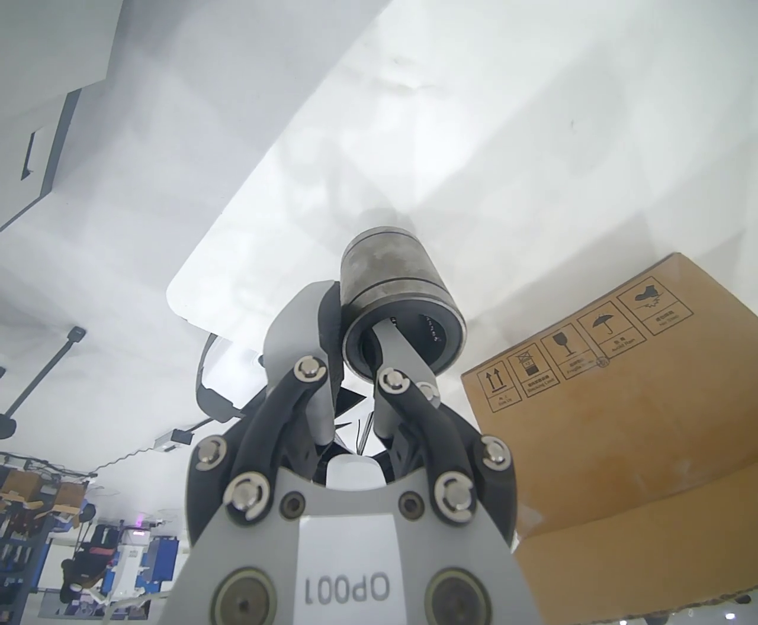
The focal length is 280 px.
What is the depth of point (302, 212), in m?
0.17
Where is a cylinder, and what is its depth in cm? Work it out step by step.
Pixel: (399, 289)
Edges: (341, 307), (451, 296)
Size in pixels = sqrt((451 - 341)**2 + (307 - 296)**2) = 111 px
Physical size ~ 4.8 cm
Distance from the camera = focal length * physical size / size in pixels = 280 * 4.8 / 111 = 12.1 cm
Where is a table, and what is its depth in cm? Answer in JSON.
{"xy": [474, 148], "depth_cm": 15.5}
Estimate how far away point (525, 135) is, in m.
0.15
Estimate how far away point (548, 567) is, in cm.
19.8
